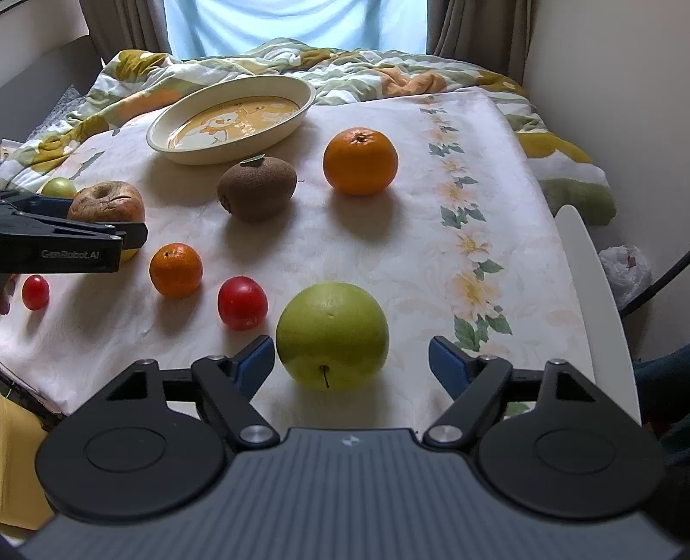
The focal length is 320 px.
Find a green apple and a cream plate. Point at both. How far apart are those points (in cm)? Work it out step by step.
Green apple: at (331, 333), depth ≈ 13.2 cm
Cream plate: at (228, 121), depth ≈ 33.5 cm
Gap in the image plane ≈ 23.9 cm
Depth gap = 33.5 - 13.2 = 20.3 cm
Distance = sqrt(gap in the image plane^2 + depth gap^2) = sqrt(23.9^2 + 20.3^2) = 31.4 cm
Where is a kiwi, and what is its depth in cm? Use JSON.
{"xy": [257, 187], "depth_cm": 21.0}
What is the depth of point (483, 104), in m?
0.35
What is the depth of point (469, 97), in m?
0.36
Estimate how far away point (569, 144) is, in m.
0.46
